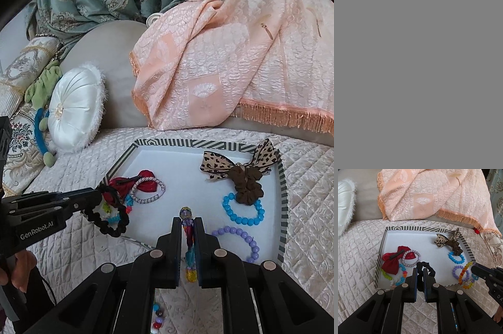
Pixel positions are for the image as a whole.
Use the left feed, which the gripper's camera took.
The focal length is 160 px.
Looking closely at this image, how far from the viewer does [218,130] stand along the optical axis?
0.415 meters

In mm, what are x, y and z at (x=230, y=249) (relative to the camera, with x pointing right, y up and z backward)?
(83, -110, -179)

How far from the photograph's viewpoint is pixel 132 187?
0.308m

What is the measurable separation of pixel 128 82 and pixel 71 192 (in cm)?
47.6

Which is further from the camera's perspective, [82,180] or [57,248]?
[82,180]

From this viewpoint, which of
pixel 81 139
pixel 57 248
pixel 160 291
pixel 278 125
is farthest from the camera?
pixel 81 139

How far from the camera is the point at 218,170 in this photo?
27.3cm

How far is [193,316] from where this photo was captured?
0.125 m

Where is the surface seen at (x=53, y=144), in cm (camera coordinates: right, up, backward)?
(-53.7, 12.2, -60.8)

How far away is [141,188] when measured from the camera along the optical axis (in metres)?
0.298

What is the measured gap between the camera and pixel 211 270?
59 millimetres

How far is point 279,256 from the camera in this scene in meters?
0.128

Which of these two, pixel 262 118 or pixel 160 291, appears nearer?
pixel 160 291

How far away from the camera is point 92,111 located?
1.627 feet

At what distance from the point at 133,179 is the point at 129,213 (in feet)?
0.223

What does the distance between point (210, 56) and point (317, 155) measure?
35.8cm

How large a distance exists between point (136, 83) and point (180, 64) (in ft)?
0.449
